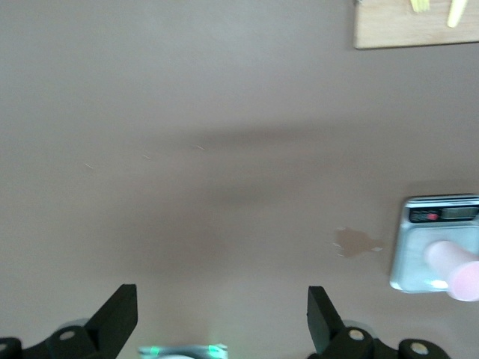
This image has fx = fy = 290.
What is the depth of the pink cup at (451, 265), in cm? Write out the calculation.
True span ≈ 9.8 cm
Opposite edges: (451, 241), (451, 296)
Span in pixels = 296 - 241 = 55 px
Distance = focal length * true span / span in pixels = 290 * 9.8 / 55 = 51.7 cm
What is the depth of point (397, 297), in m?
0.624
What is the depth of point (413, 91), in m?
0.470
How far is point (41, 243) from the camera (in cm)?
56.1
